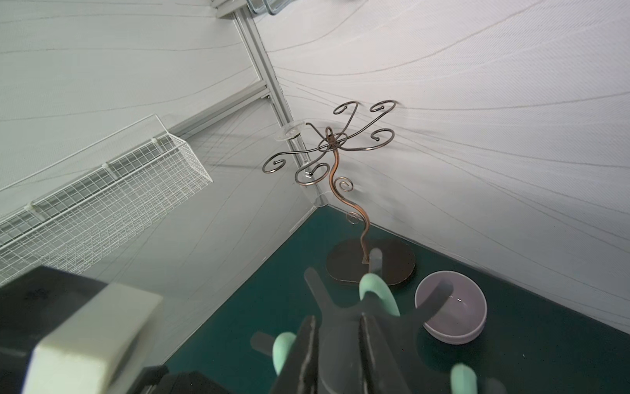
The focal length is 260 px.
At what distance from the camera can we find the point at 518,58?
12.03 inches

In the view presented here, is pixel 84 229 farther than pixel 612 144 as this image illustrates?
Yes

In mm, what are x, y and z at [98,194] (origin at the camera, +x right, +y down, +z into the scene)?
(-412, -6, 531)

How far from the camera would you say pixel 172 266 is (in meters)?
0.66

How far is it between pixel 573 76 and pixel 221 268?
2.572 ft

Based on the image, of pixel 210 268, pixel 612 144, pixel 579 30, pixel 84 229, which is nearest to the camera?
pixel 579 30

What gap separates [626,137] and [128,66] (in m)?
0.78

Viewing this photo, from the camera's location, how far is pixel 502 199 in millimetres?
431

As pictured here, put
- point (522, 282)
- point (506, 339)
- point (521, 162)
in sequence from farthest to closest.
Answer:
point (522, 282)
point (506, 339)
point (521, 162)

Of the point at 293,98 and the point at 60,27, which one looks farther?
the point at 293,98

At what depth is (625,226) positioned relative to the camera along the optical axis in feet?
1.04

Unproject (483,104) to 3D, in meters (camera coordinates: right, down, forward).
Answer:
(0.250, -0.128, 0.363)

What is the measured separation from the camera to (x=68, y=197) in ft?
1.66

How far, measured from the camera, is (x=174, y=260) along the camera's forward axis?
2.166 ft

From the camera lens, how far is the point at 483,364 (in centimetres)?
42.5

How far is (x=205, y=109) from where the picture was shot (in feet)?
2.03

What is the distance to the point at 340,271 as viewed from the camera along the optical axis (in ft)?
2.11

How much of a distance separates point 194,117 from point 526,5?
24.04 inches

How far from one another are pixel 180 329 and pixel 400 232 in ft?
1.99

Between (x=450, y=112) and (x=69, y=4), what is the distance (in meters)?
0.66

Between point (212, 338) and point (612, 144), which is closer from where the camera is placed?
point (612, 144)

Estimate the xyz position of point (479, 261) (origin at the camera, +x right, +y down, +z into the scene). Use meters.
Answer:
(0.352, 0.128, 0.541)

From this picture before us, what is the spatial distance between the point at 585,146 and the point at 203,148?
694 millimetres
